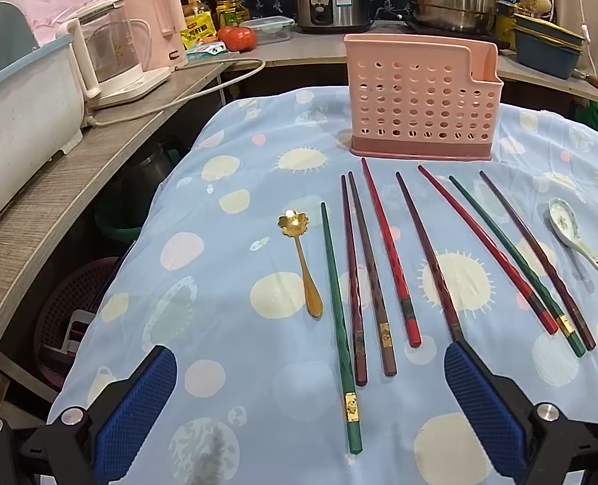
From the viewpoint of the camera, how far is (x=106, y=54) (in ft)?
1.575

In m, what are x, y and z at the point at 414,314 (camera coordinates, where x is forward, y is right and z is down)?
(0.233, 0.087, 0.054)

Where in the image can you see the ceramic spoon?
[572, 233]

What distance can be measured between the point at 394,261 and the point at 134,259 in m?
0.253

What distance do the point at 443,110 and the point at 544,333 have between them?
0.260 metres

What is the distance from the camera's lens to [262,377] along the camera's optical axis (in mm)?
211

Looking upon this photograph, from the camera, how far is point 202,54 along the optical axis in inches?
28.16

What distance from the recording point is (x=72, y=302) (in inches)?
22.47

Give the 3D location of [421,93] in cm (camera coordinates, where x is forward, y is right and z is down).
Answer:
(32.2, 13.5, -16.6)

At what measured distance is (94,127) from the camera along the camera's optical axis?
47.2 cm

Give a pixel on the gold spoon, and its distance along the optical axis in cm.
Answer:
(302, 260), 28.4 cm

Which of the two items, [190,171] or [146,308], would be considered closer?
[146,308]

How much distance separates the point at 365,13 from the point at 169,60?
25.28 inches

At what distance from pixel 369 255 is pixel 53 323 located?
62.8cm

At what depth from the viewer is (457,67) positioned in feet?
0.949

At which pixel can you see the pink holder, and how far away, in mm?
(422,100), 327 mm

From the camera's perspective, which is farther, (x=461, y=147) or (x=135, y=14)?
(x=135, y=14)

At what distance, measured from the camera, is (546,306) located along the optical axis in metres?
0.214

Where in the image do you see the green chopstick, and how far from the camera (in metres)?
(339, 324), 0.233 metres

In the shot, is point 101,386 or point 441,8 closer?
point 101,386

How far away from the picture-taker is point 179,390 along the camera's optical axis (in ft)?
0.675
